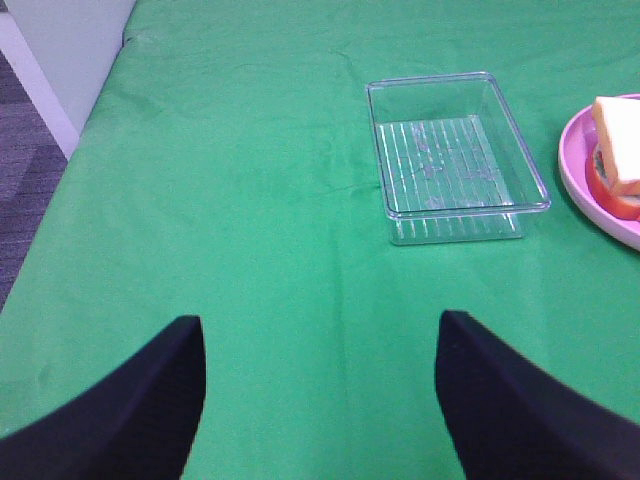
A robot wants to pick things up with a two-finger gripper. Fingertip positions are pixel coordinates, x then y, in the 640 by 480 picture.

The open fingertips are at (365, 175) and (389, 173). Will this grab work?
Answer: Yes

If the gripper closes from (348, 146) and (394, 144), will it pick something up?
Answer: Yes

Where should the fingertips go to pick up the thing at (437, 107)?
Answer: [[473, 141], [522, 125]]

